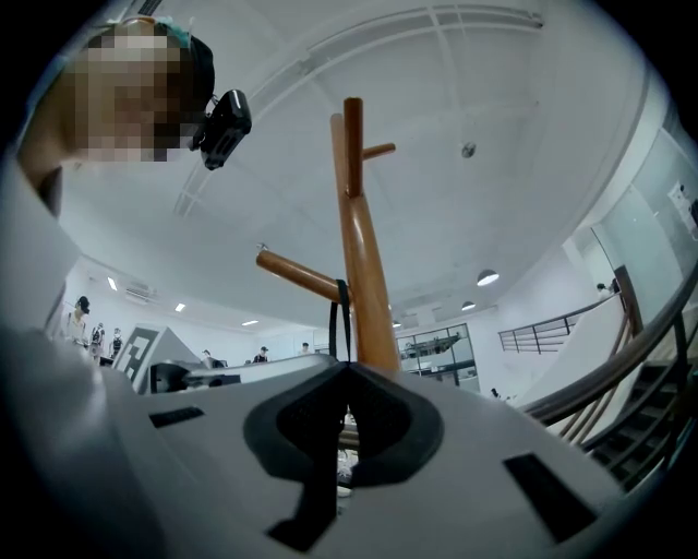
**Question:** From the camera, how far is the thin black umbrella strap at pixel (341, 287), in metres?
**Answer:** 0.12 meters

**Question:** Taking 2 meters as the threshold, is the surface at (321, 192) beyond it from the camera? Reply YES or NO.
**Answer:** YES

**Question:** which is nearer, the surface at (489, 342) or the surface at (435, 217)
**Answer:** the surface at (435, 217)

